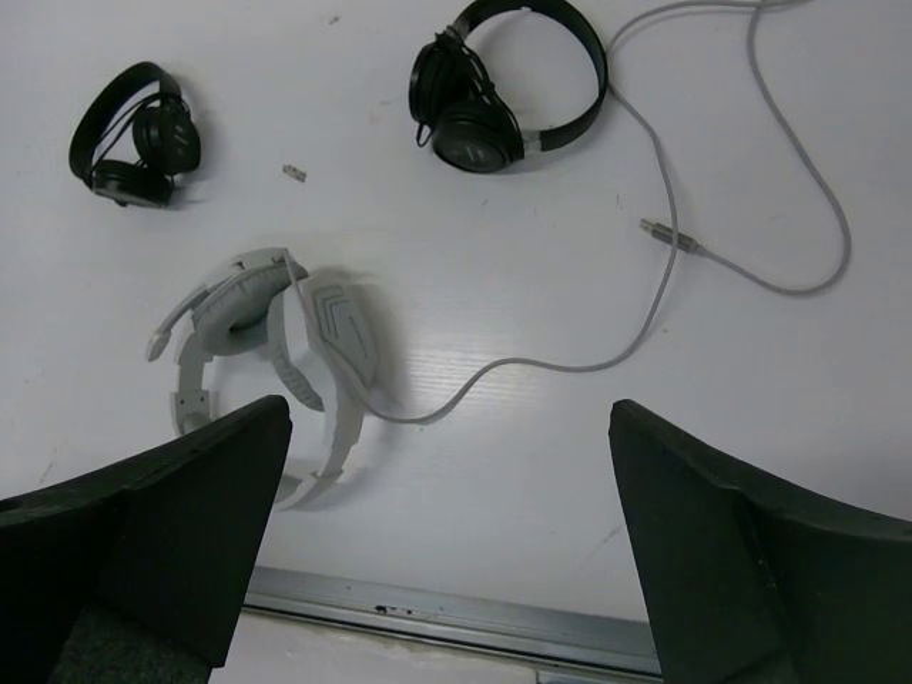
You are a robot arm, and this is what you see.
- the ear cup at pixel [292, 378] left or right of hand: left
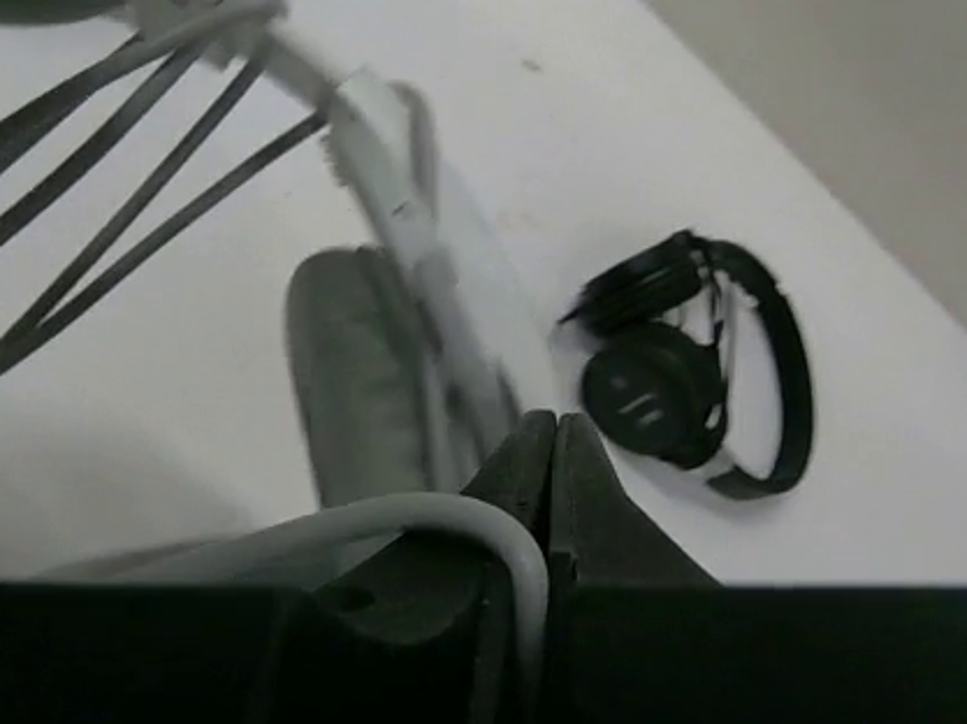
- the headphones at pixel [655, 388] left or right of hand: right
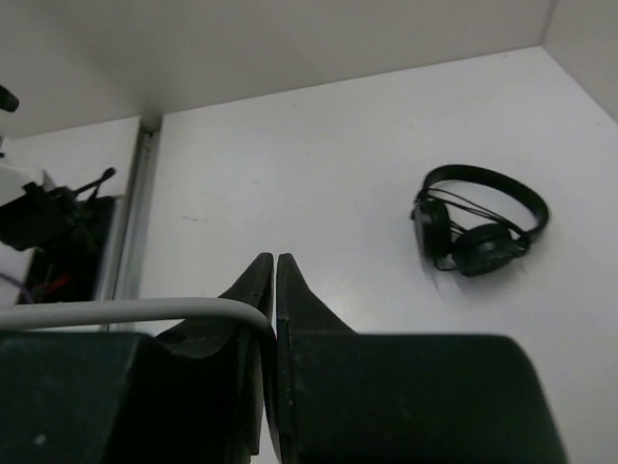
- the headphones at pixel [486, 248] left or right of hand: right
